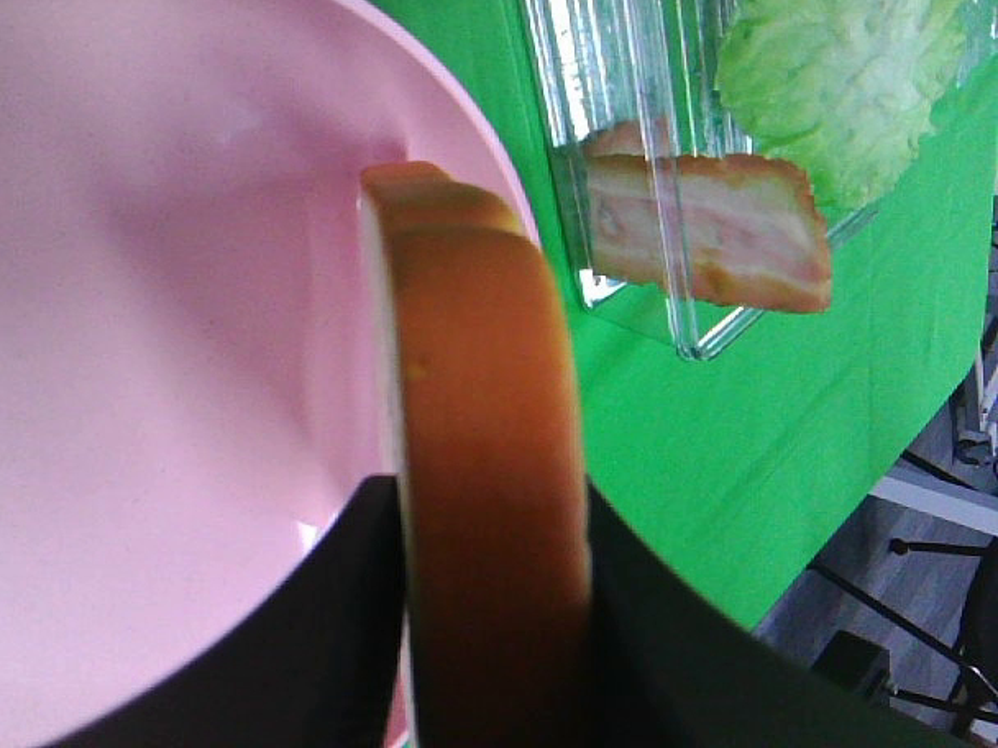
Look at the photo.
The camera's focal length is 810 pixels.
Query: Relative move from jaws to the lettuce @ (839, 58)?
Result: right: 13.5 cm, up: 5.6 cm, forward: 20.1 cm
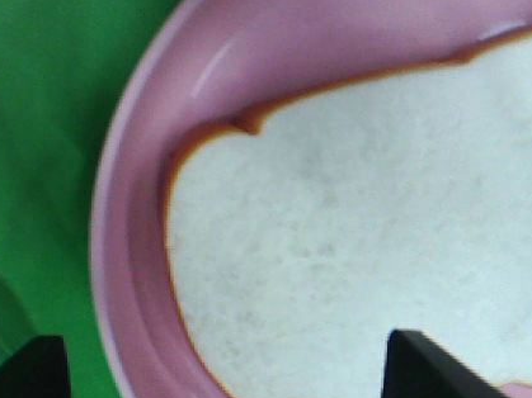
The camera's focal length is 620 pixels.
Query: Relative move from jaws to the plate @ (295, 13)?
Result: right: 2.1 cm, up: 6.2 cm, forward: 8.2 cm
